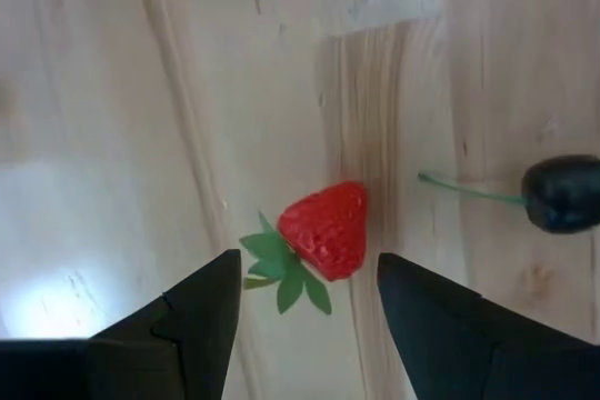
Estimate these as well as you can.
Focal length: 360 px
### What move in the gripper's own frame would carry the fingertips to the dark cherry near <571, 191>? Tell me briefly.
It's 74 mm to the right, 24 mm up and 0 mm forward.

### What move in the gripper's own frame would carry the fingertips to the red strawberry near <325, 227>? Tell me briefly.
It's 5 mm to the right, 9 mm up and 9 mm forward.

